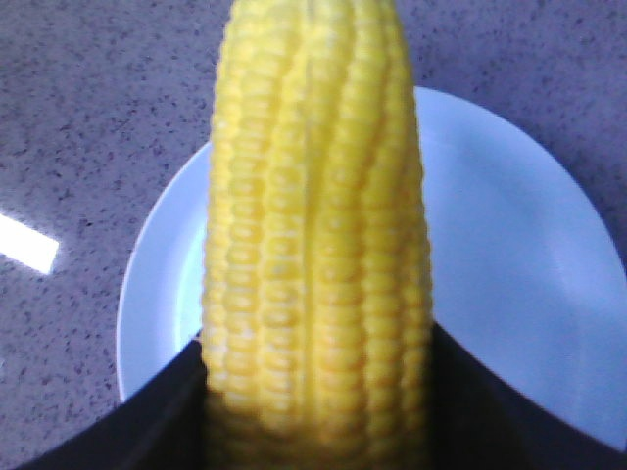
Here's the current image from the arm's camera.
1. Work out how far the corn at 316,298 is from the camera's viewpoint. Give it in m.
0.078 m.
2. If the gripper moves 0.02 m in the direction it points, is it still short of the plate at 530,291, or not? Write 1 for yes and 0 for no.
1
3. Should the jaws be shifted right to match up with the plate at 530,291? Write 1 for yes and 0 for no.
1
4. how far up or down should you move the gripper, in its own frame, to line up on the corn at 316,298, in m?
Up 0.032 m.
